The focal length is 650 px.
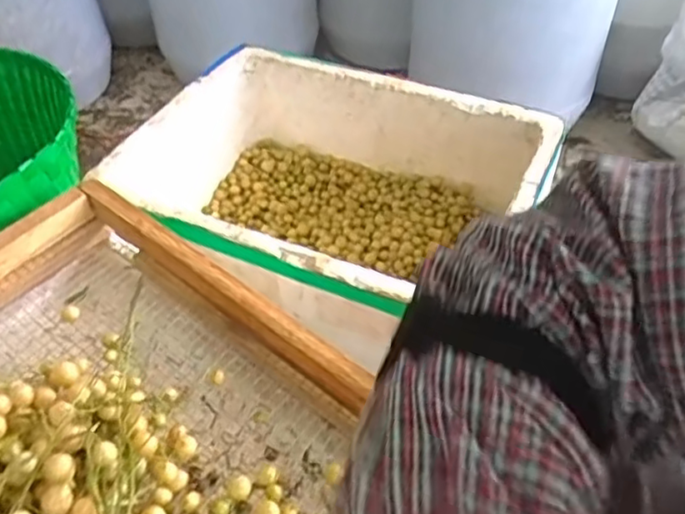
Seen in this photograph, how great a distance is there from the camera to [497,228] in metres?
0.24

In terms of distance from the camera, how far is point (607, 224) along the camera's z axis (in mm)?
223

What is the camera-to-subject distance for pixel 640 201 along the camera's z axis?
221 millimetres

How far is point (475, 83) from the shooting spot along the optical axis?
1.42 m

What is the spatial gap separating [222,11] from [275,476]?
1.10 metres

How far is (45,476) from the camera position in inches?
16.05

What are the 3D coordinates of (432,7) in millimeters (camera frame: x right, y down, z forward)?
(176, -485, 1268)

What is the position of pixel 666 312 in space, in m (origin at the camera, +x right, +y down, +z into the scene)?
(0.100, 0.017, 0.202)

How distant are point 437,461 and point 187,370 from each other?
453mm

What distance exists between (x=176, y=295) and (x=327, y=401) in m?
0.18

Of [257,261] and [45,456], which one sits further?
[257,261]

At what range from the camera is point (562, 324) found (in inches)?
8.49

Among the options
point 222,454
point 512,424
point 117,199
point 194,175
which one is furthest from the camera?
point 194,175

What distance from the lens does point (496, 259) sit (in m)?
0.24

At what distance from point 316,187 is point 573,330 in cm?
81.7

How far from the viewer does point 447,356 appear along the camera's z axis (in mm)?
212

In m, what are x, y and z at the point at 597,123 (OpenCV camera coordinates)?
(0.531, -0.277, 1.361)

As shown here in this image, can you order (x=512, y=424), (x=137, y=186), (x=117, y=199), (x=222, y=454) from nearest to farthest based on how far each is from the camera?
1. (x=512, y=424)
2. (x=222, y=454)
3. (x=117, y=199)
4. (x=137, y=186)

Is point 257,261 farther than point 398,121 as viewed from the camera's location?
No

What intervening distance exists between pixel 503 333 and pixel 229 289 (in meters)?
0.35

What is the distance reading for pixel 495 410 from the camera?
196 millimetres

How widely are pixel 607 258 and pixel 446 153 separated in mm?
735

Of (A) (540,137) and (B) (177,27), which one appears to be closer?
(A) (540,137)
